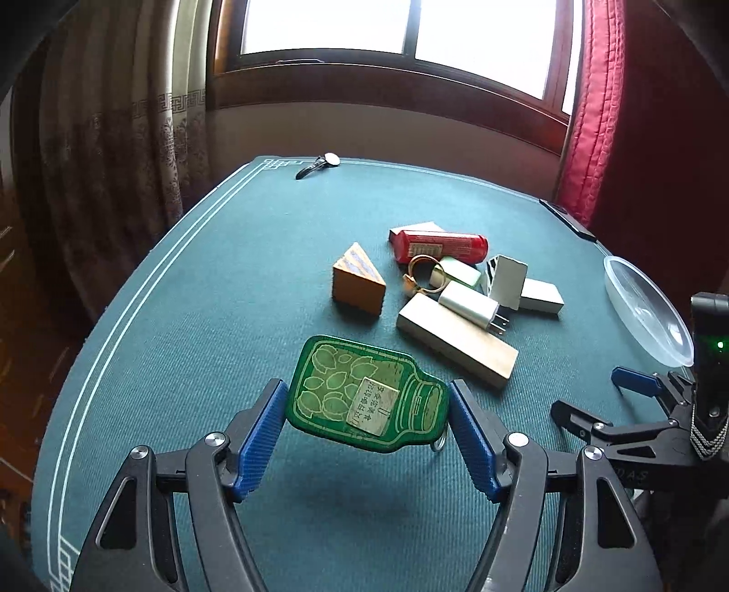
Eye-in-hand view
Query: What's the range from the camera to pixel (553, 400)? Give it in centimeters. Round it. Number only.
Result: 17
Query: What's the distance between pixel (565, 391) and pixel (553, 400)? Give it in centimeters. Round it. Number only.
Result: 2
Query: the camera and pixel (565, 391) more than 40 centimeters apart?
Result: nope
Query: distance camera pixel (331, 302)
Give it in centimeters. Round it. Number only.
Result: 22
